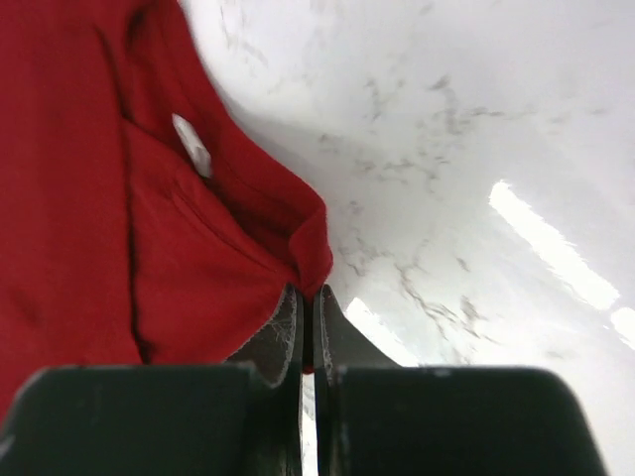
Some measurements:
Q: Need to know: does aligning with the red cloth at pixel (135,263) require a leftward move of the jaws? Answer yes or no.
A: Yes
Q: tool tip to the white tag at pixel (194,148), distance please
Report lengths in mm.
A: Distance is 95 mm.
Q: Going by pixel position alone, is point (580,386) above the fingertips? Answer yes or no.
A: No.
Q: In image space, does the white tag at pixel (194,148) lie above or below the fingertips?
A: The white tag at pixel (194,148) appears above the fingertips in the picture.
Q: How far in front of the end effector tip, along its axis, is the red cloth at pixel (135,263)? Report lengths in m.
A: Roughly 0.050 m.
